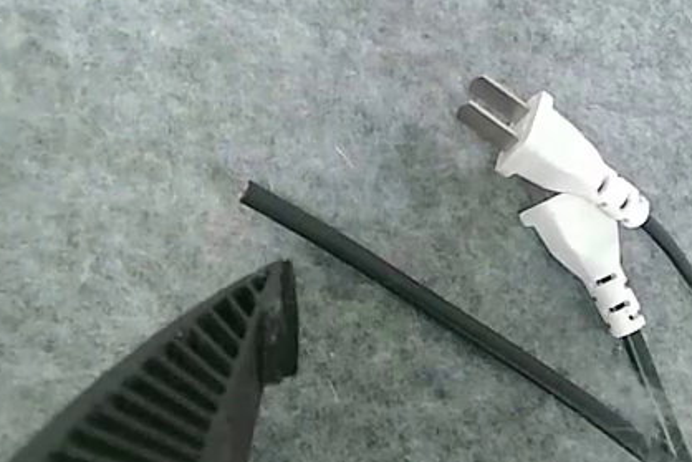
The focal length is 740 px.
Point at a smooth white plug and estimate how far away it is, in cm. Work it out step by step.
Pixel: (580, 234)
Endpoints: (550, 198), (640, 311)
Size in pixels = √((640 − 550)² + (311 − 198)²) = 144 px
Real size ≈ 3.4 cm
Depth = focal length × real size ÷ size in pixels = 740 × 3.4 ÷ 144 = 17.5 cm
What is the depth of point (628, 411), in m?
0.173
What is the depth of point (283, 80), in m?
0.175
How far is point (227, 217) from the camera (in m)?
0.159
